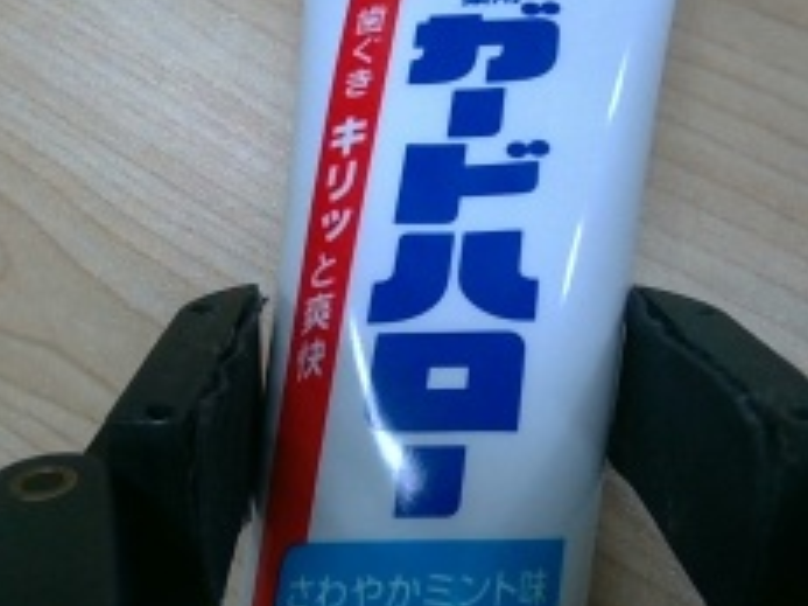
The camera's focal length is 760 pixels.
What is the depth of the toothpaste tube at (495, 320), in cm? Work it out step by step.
Real size ≈ 3.9 cm
Opposite edges: (282, 299), (616, 332)
Size in the image = √((616 − 282)² + (332 − 299)²) = 336 px
Distance from the camera = focal length × real size ÷ size in the image = 760 × 3.9 ÷ 336 = 8.8 cm
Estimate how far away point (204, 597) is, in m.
0.073
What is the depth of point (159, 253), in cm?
12.4
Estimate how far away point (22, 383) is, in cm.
12.2
